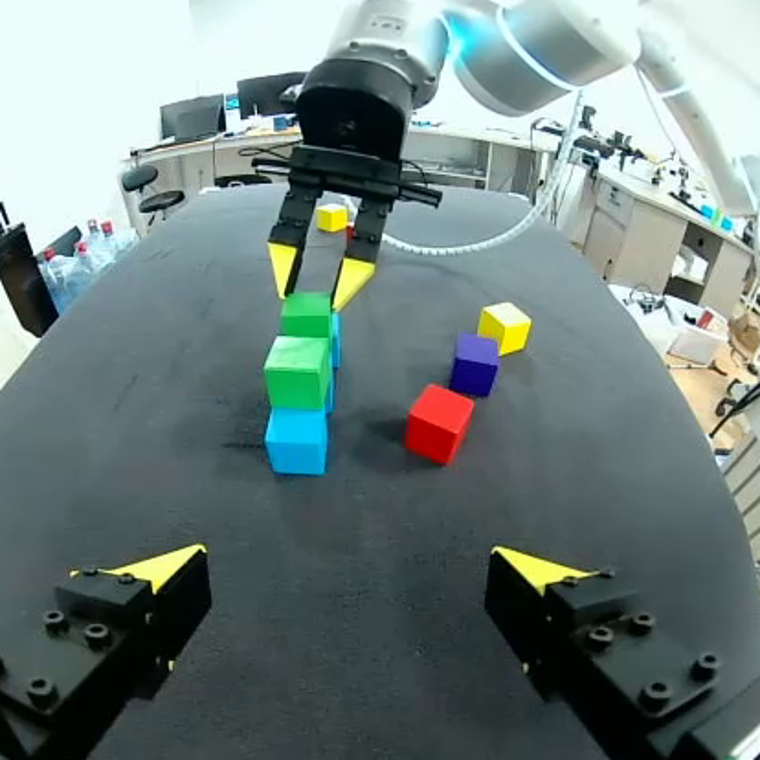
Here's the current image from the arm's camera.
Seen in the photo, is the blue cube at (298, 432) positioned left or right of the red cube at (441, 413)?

left

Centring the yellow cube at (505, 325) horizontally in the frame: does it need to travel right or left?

left

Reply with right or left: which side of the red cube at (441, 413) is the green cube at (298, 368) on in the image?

left

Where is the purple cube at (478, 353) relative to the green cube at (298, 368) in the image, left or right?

right

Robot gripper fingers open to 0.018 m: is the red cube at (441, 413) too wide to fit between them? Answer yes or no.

yes

